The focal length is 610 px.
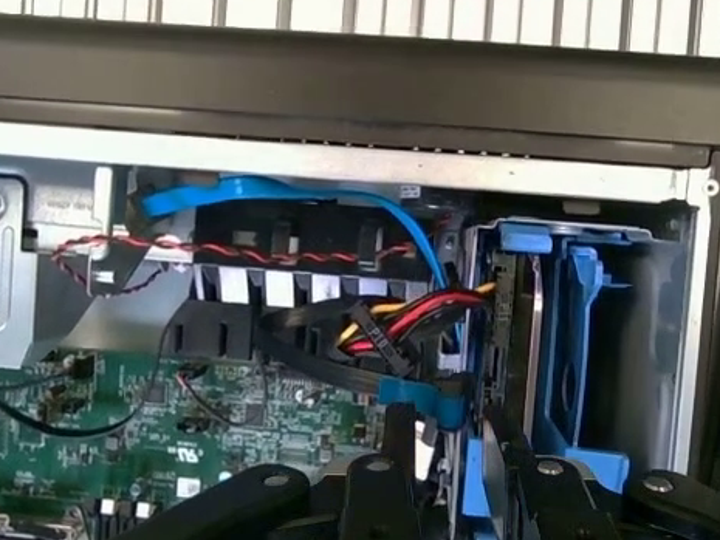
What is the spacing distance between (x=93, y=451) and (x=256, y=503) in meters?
0.320

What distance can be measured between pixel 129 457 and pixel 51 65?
9.71 inches

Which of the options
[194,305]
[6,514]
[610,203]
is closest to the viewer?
[610,203]

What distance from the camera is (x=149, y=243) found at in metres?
0.209

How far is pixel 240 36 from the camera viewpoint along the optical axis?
0.197 m

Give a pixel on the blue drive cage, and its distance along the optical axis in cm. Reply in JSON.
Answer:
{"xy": [578, 341], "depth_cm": 22.9}

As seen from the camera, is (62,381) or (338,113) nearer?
(338,113)

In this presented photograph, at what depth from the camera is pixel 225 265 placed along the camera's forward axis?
0.266 meters

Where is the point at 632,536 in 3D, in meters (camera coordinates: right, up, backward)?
(0.044, -0.043, -0.095)

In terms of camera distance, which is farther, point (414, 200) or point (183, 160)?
point (414, 200)

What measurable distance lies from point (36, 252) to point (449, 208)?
0.188m

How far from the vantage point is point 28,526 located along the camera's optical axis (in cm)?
37.5

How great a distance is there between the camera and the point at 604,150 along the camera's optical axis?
18.3cm

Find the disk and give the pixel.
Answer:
[477,505]

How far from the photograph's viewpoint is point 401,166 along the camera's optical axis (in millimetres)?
190

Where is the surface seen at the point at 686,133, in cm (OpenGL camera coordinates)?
(10.0, 4.2, -17.8)

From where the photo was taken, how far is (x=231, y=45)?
19.5cm

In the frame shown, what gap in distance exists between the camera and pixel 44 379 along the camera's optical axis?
1.110 ft

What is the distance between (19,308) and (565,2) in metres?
0.334
